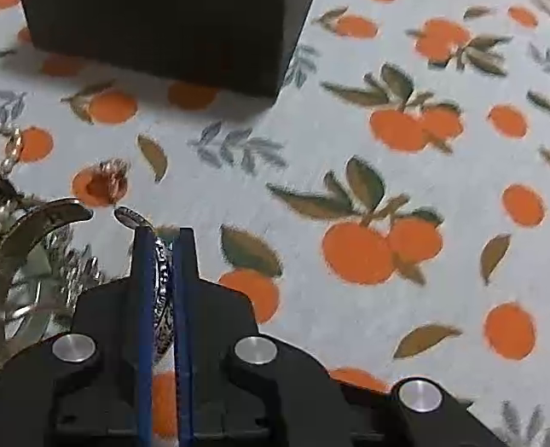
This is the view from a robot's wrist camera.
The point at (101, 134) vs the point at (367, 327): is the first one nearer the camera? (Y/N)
N

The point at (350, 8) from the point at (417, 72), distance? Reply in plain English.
5.9 cm

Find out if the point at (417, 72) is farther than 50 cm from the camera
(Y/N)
N

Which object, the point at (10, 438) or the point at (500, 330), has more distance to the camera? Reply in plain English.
The point at (500, 330) is further.

